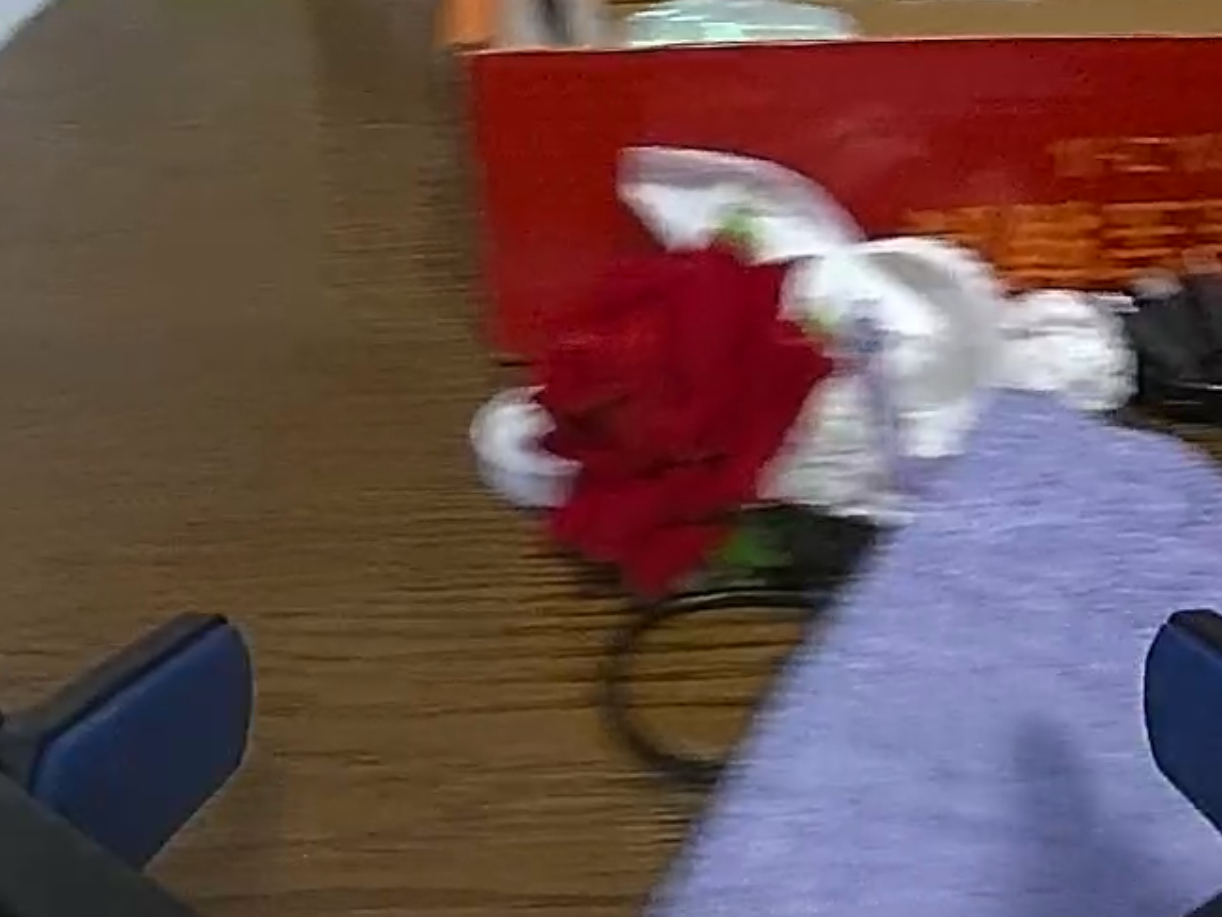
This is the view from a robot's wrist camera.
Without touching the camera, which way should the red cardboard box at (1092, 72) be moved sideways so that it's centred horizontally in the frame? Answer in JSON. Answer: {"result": "left"}
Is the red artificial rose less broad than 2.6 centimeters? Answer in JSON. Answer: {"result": false}
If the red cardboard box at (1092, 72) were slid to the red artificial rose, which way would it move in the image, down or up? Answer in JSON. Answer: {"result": "down"}
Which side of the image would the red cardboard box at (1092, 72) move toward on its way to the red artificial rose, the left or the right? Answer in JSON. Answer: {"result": "left"}
